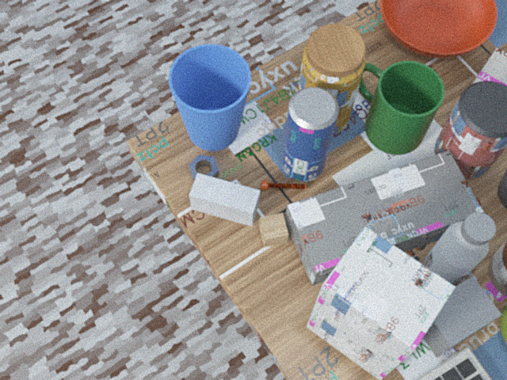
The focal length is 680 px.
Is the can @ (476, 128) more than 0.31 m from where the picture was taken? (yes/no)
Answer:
Yes.
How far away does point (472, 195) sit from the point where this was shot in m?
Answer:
0.765 m.
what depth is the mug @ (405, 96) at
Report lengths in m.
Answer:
0.850 m.
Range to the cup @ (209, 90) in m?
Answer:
0.832 m.
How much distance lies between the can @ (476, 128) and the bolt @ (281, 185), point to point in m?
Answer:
0.231 m.
